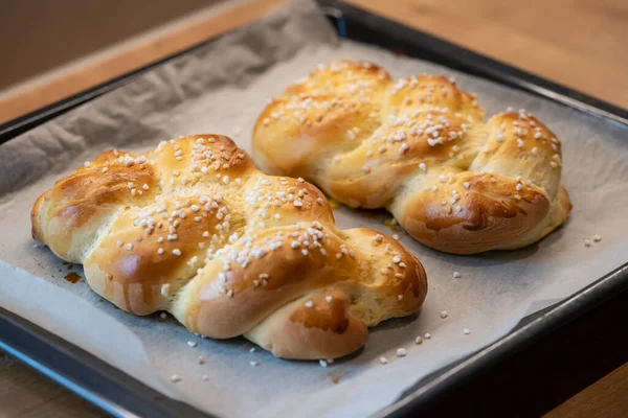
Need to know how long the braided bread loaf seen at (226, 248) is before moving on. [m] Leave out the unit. 0.240
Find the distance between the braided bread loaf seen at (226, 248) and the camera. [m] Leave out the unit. 0.740
